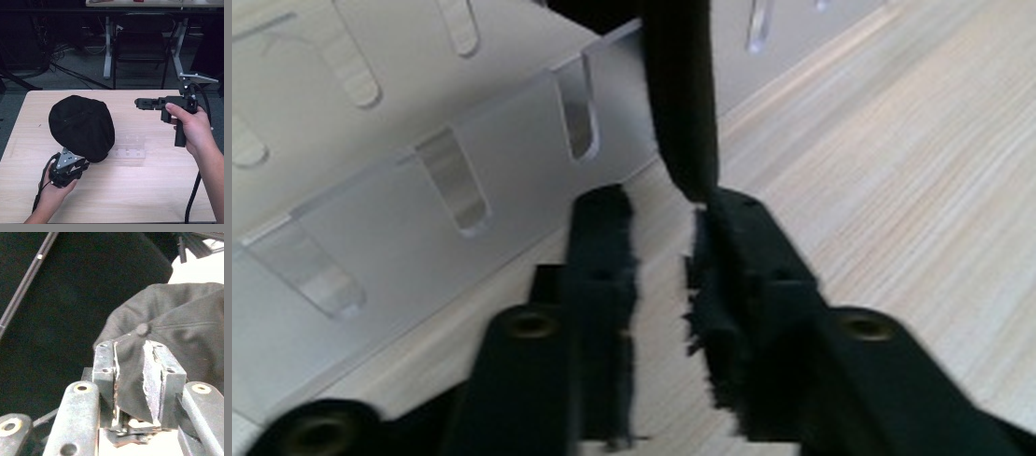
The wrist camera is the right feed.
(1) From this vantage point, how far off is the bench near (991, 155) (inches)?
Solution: 8.8 in
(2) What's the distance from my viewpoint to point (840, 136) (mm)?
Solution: 226 mm
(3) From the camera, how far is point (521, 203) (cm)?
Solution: 17.0 cm
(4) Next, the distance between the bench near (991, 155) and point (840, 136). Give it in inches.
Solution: 2.2 in
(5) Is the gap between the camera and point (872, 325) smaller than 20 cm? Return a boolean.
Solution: True
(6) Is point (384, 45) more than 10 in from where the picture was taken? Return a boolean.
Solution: False
